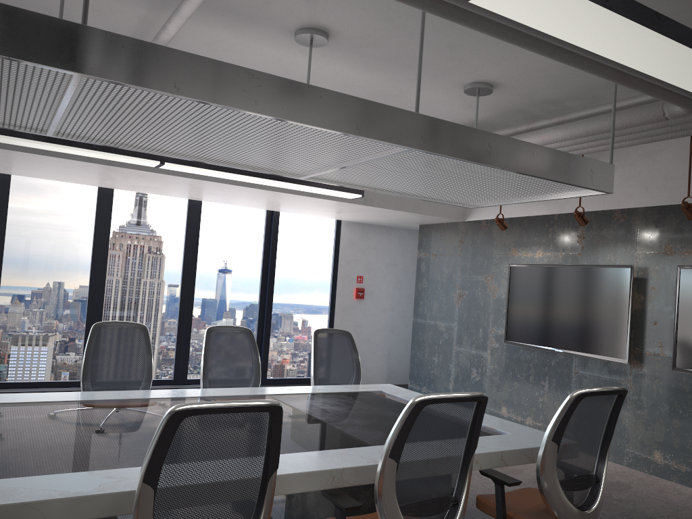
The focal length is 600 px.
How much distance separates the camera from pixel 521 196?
14.8ft

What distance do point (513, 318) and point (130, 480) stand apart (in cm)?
552

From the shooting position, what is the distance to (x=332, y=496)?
259 centimetres

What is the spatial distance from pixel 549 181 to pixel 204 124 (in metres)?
2.18

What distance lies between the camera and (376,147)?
3256 mm

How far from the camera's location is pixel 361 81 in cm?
526

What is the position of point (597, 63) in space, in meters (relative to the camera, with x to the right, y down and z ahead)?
(1.33, -1.04, 3.18)

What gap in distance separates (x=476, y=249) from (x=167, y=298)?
4.14 m

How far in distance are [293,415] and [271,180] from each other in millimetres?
2537

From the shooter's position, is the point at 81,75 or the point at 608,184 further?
the point at 608,184

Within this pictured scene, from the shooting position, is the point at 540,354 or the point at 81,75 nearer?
the point at 81,75

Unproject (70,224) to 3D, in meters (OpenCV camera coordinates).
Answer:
(-3.40, -0.44, 7.40)

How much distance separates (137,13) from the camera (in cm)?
420

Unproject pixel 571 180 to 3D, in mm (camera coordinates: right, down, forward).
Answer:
(1418, -495, 3771)

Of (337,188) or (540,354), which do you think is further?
(540,354)

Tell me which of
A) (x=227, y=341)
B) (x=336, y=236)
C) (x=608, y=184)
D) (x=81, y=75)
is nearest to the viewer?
(x=81, y=75)

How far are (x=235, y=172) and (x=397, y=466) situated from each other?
3555 millimetres

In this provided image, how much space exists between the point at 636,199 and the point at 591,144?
1.58 meters

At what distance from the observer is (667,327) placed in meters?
5.59

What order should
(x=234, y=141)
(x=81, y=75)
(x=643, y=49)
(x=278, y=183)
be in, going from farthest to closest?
(x=278, y=183), (x=234, y=141), (x=81, y=75), (x=643, y=49)

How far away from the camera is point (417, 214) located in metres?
7.77

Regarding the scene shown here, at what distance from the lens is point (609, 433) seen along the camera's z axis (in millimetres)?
3066

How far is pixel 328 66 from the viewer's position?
195 inches
